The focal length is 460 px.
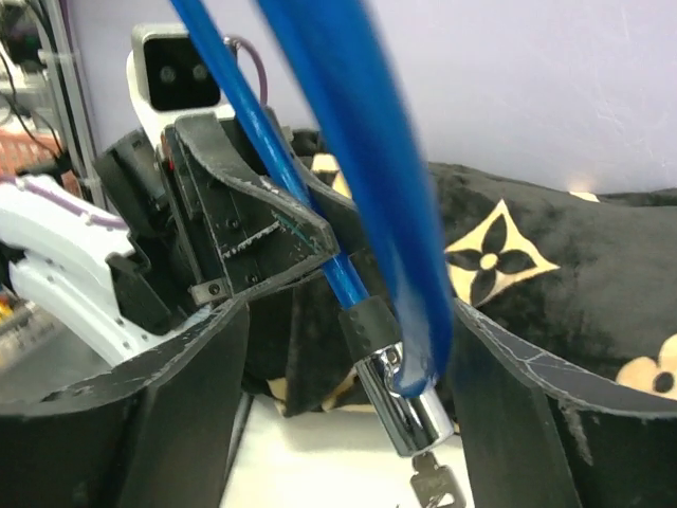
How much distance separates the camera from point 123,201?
0.319 m

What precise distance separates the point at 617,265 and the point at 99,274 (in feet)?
1.709

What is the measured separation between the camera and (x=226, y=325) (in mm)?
120

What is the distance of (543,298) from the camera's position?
49.1cm

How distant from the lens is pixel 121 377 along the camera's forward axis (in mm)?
85

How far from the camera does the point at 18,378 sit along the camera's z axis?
595 mm

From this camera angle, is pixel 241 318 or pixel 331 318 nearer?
pixel 241 318

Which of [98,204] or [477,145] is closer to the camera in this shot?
[477,145]

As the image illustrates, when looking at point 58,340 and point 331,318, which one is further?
point 58,340

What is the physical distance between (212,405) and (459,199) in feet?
1.556

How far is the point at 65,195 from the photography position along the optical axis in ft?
1.417

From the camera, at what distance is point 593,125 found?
593mm

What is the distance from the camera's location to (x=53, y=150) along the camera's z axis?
0.661 m

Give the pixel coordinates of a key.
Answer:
(433, 482)

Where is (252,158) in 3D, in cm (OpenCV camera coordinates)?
(-4.4, -4.9, 23.5)

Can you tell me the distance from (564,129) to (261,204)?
20.91 inches

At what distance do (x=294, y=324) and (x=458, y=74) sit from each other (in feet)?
1.231

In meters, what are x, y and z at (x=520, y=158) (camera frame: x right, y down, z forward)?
(0.255, -0.133, 0.630)
